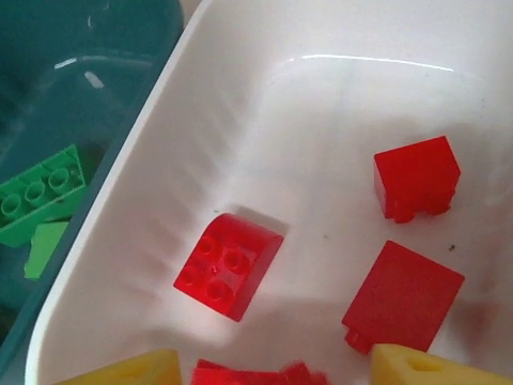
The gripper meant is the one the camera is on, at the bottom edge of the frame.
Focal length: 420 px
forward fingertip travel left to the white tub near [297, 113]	7 inches
